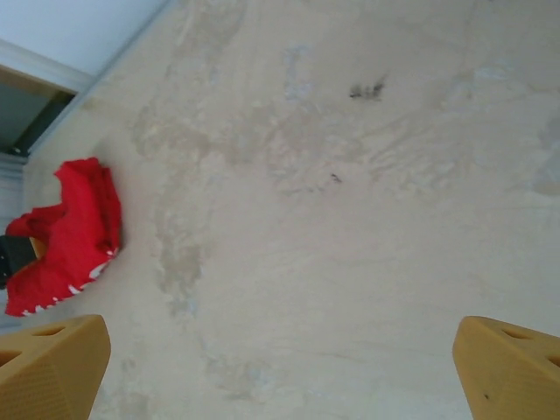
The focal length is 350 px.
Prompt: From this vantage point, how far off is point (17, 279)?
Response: The depth is 50.6 cm.

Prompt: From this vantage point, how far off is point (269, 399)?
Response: The depth is 30.2 cm.

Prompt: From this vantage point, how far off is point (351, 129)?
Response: The depth is 28.2 cm.

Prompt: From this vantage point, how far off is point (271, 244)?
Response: The depth is 32.0 cm.

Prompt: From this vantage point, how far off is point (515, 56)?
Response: The depth is 21.6 cm.

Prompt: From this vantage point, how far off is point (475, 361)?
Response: The depth is 8.5 cm.

